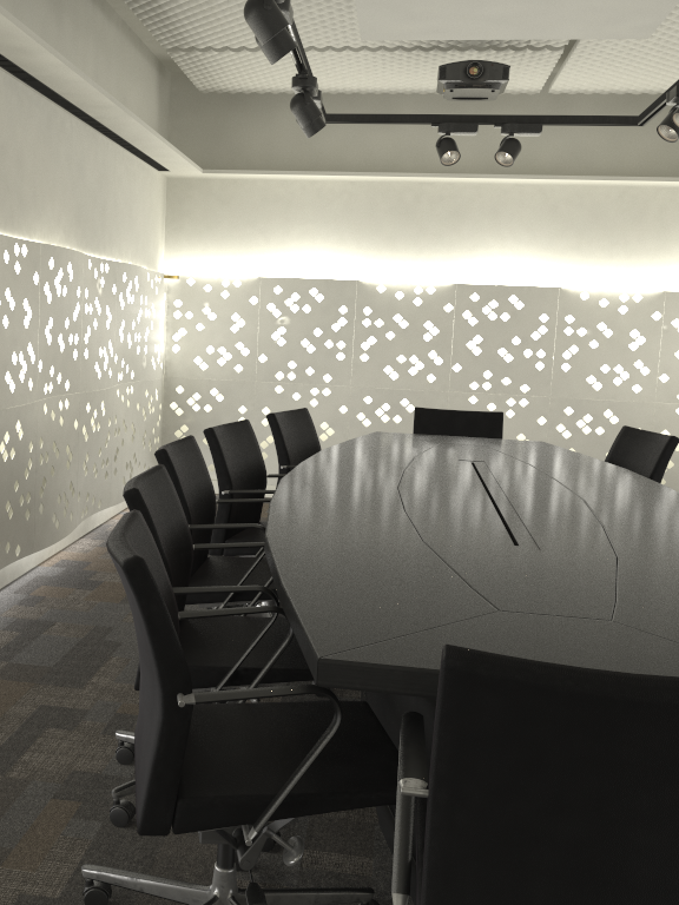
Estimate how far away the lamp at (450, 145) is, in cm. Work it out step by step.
Edges: (451, 122), (451, 166)
Physical span ≈ 20.0 cm
Span in the image = 166 - 122 = 44 px
Focal length ≈ 1050 px
Distance = focal length · physical span / span in the image = 1050 · 20.0 / 44 = 477.3 cm
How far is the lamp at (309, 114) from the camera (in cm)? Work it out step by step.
Edges: (293, 95), (319, 131)
Physical span ≈ 17.9 cm
Span in the image = √((319 - 293)² + (131 - 95)²) = 44 px
Distance = focal length · physical span / span in the image = 1050 · 17.9 / 44 = 427.2 cm
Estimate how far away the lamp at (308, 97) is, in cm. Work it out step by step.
Edges: (299, 71), (313, 136)
Physical span ≈ 25.5 cm
Span in the image = √((313 - 299)² + (136 - 71)²) = 66 px
Distance = focal length · physical span / span in the image = 1050 · 25.5 / 66 = 405.7 cm
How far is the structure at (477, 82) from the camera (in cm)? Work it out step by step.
Edges: (437, 80), (508, 80)
Physical span ≈ 34.5 cm
Span in the image = 508 - 437 = 71 px
Distance = focal length · physical span / span in the image = 1050 · 34.5 / 71 = 510.2 cm
